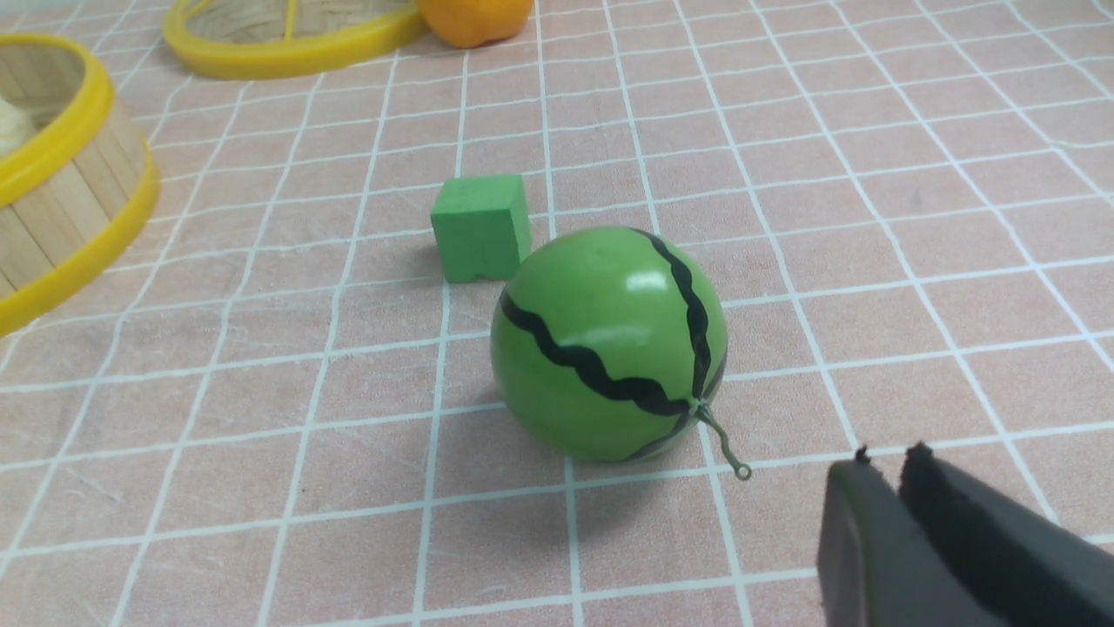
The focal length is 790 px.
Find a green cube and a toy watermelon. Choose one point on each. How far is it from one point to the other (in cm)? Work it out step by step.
Green cube: pixel (477, 216), depth ≈ 32.6 cm
Toy watermelon: pixel (609, 327), depth ≈ 22.6 cm
Offset across the image ≈ 6.8 cm
Depth offset = 32.6 − 22.6 = 10.0 cm
Total distance = √(offset across the image² + depth offset²) = √(6.8² + 10.0²) = 12.1 cm
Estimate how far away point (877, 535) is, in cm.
9.1
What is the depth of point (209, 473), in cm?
28.8
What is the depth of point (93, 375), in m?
0.333
